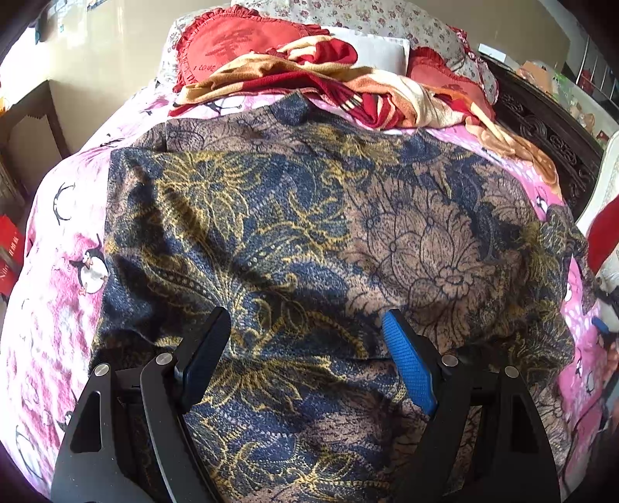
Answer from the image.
For this image, is the surface at (149, 198) less than 0.11 m away from the camera? (Y/N)
Answer: N
Tell me if the surface at (433, 93) is farther away than the surface at (127, 171). (Y/N)
Answer: Y
Which is closest to the camera between the surface at (158, 135) and the surface at (341, 359)?
Answer: the surface at (341, 359)
The surface at (447, 301) — depth, in metres?
Answer: roughly 0.138 m
